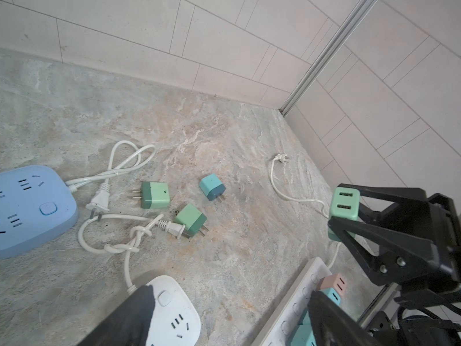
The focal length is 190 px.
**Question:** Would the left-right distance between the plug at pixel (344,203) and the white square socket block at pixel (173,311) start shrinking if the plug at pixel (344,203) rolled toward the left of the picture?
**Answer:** yes

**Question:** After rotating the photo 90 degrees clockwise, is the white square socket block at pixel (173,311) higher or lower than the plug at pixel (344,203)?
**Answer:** higher

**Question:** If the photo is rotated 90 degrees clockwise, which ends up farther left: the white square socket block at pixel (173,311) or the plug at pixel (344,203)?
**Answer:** the white square socket block

